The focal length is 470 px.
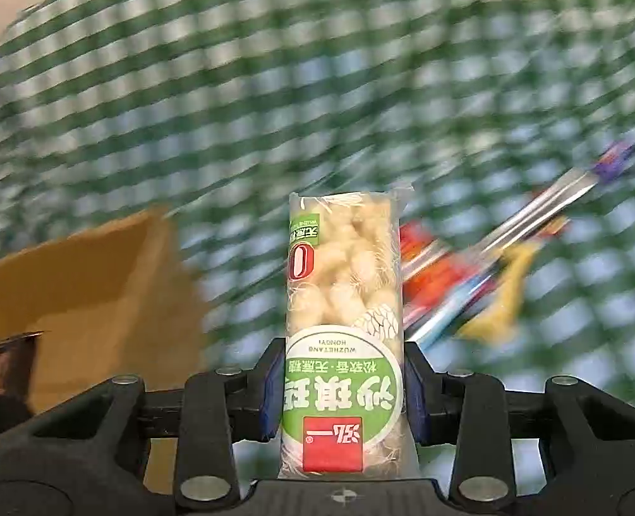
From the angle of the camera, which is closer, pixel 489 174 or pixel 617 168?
pixel 617 168

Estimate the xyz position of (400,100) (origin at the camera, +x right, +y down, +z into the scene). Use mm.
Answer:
(113, -217, 620)

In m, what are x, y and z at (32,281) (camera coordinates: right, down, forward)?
(-0.369, 0.033, 0.533)

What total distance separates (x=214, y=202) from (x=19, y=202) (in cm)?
35.1

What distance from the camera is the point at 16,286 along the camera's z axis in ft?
1.759

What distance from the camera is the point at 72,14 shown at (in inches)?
24.27

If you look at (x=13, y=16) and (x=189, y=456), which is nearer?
(x=189, y=456)

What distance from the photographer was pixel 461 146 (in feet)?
1.986

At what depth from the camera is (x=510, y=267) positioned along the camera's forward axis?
15.96 inches

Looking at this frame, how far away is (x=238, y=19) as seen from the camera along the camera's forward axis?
1.999 feet

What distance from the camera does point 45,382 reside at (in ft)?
1.535

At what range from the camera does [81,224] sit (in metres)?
0.717

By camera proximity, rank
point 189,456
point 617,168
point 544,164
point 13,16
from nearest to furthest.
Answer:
1. point 189,456
2. point 617,168
3. point 544,164
4. point 13,16

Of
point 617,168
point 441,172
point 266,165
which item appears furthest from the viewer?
point 266,165

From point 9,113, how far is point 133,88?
0.261 m

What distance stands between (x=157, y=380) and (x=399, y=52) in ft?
1.657

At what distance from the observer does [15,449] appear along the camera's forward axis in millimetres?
59

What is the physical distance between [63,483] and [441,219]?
1.655 ft

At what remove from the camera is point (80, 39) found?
633 millimetres

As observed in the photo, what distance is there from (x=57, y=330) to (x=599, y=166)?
0.690m

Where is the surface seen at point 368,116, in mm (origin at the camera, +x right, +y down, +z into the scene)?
(68, -193, 624)

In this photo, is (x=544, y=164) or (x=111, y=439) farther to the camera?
(x=544, y=164)

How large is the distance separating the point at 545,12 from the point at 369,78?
0.930 feet
